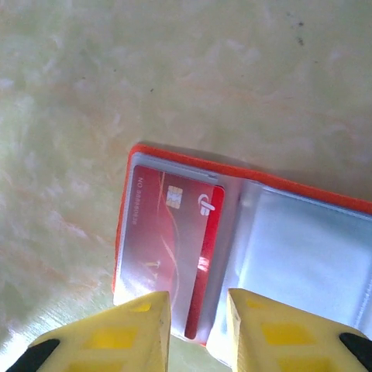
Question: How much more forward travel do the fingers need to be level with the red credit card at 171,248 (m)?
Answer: roughly 0.064 m

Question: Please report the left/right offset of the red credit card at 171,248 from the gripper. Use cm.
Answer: left: 1.3 cm

